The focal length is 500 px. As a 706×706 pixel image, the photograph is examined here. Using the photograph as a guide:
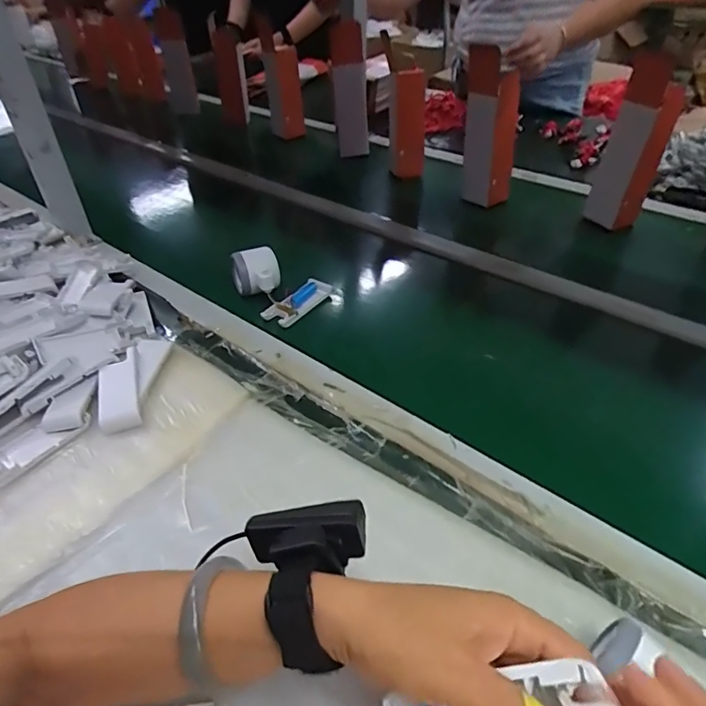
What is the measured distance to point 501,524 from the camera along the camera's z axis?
40.8 cm

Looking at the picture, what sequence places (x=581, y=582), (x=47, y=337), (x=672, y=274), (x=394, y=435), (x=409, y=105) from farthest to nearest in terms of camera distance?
(x=409, y=105)
(x=672, y=274)
(x=47, y=337)
(x=394, y=435)
(x=581, y=582)

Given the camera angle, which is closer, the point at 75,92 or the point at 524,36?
the point at 524,36

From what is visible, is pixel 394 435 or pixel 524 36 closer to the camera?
pixel 394 435

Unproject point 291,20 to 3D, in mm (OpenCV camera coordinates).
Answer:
(-185, -992, 1540)

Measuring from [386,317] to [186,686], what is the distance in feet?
3.32

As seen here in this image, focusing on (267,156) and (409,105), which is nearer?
(409,105)

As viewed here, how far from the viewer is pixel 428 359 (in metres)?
1.22

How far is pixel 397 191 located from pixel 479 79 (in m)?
0.22

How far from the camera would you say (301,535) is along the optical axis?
0.945ft

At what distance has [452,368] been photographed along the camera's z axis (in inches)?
47.05

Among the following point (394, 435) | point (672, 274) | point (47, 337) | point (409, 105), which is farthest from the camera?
point (409, 105)

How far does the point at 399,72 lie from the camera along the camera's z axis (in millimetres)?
932

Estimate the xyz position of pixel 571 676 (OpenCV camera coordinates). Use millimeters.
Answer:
(93, 138, 212)

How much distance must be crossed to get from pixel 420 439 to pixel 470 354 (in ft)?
2.31

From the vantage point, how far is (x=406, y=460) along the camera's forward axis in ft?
1.50

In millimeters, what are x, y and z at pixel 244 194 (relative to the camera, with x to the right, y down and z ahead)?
(-228, -332, 1064)

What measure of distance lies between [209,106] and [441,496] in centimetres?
137.5

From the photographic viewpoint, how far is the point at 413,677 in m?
0.23

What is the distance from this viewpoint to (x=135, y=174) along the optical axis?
1.34 meters

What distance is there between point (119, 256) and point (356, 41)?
656 millimetres

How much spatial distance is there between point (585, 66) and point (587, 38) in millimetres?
88

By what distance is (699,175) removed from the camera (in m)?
0.90
